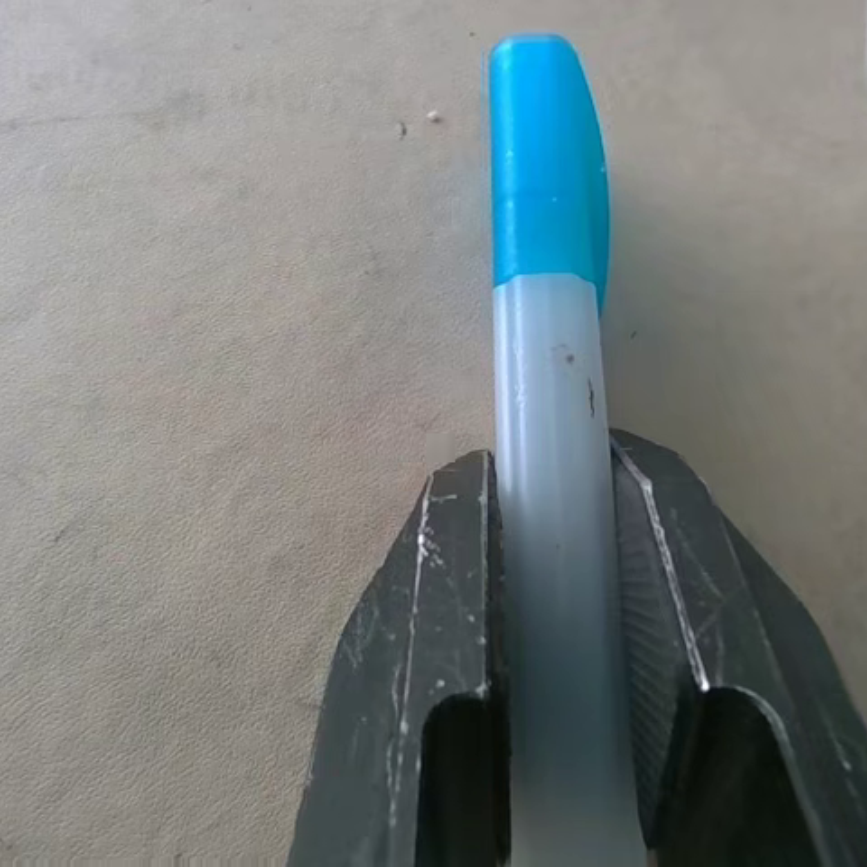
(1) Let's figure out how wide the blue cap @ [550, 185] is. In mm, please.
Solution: It's about 17 mm across.
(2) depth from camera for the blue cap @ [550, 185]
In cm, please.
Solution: It's about 10.2 cm away.
